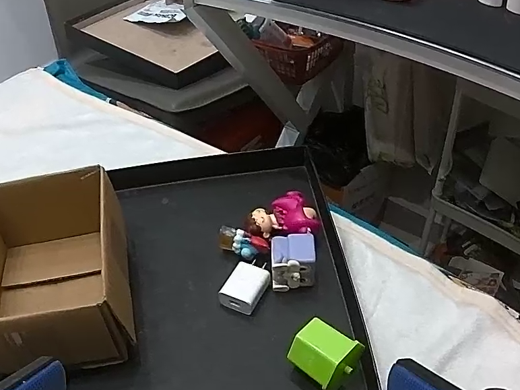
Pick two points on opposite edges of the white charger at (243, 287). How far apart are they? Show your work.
Real span: about 5.1 cm
Endpoints: (231, 308), (257, 266)
Apparent span = sqrt((257 - 231)^2 + (308 - 266)^2) = 49 px
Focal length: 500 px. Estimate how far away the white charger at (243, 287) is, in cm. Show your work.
Distance from the camera = focal length * real span / apparent span = 500 * 5.1 / 49 = 52.0 cm
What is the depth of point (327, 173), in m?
0.98
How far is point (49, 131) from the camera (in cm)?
79.4
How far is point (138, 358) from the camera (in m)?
0.47
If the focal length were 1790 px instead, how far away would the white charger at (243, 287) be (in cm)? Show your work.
Distance from the camera = focal length * real span / apparent span = 1790 * 5.1 / 49 = 186.3 cm
